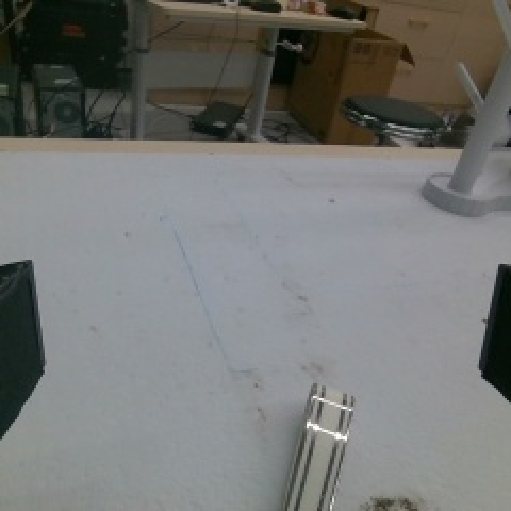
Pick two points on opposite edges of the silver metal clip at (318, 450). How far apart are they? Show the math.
Actual size ≈ 1.7 cm
Endpoints: (297, 446), (343, 456)
Size in the image = sqrt((343 - 297)^2 + (456 - 446)^2) = 47 px
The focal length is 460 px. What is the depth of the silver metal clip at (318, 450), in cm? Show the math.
Depth = focal length * actual size / size in the image = 460 * 1.7 / 47 = 16.6 cm
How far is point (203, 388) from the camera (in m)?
0.21
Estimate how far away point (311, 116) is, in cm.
253.0
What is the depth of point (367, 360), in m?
0.24
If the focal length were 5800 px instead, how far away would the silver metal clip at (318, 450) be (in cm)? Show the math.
Depth = focal length * actual size / size in the image = 5800 * 1.7 / 47 = 209.8 cm
